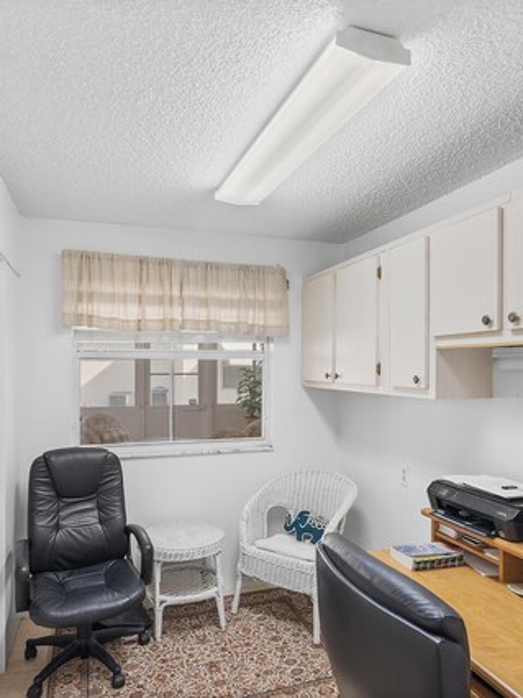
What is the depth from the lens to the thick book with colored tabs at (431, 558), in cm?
219.7
